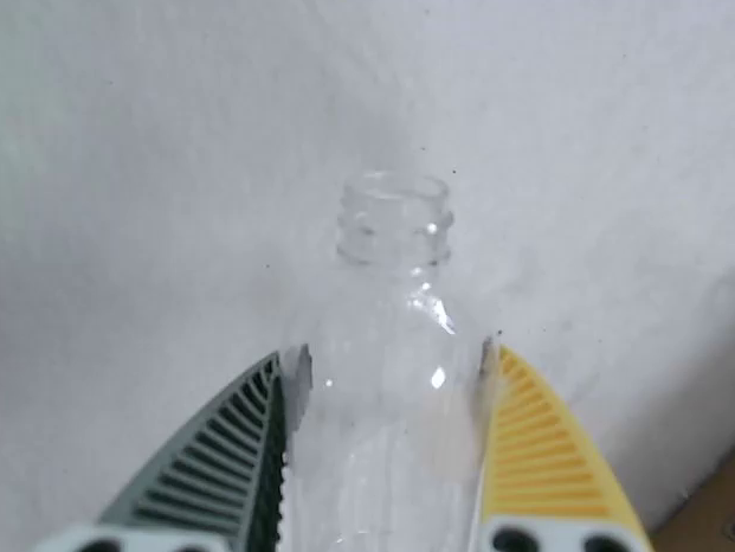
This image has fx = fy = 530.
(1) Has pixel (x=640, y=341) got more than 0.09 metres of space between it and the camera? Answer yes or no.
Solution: yes
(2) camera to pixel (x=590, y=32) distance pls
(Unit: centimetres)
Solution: 17.0 centimetres
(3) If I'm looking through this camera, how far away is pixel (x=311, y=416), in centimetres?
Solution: 12.8 centimetres
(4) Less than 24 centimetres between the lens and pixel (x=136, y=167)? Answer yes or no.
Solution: yes
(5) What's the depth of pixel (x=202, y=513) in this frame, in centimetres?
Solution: 8.4 centimetres
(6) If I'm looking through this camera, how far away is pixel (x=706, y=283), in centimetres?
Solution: 18.3 centimetres
